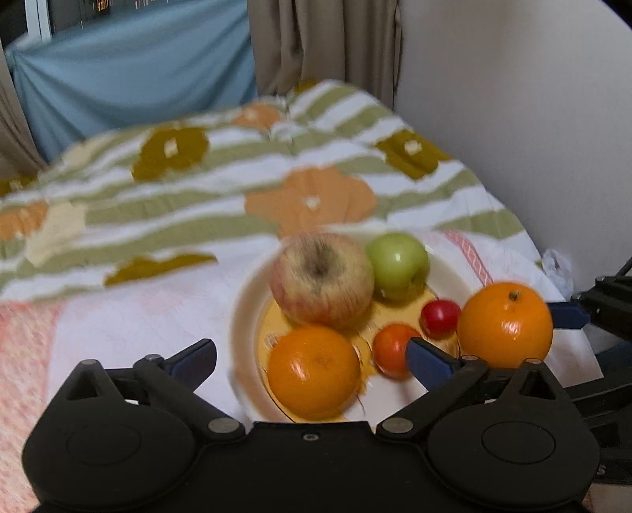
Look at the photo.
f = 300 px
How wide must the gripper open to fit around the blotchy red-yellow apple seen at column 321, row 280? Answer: 70 mm.
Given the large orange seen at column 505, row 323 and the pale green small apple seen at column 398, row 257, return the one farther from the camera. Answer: The pale green small apple.
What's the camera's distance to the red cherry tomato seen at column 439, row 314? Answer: 210 mm.
